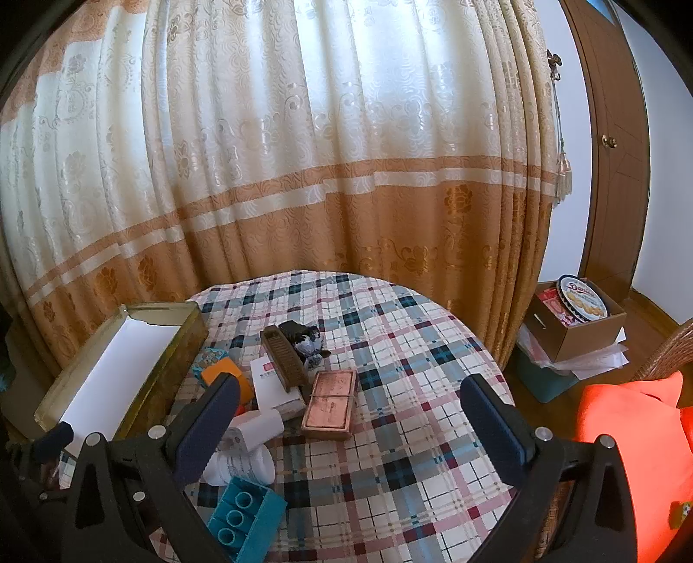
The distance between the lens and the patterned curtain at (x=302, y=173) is 0.429 m.
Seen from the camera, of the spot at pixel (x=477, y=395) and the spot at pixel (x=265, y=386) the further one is the spot at pixel (x=265, y=386).
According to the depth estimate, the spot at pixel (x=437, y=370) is 0.254 m from the camera.
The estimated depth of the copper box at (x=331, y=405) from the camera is 0.225 m.
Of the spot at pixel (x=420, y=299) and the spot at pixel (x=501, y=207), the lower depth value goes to the spot at pixel (x=420, y=299).
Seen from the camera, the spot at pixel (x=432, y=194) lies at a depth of 0.557 m.
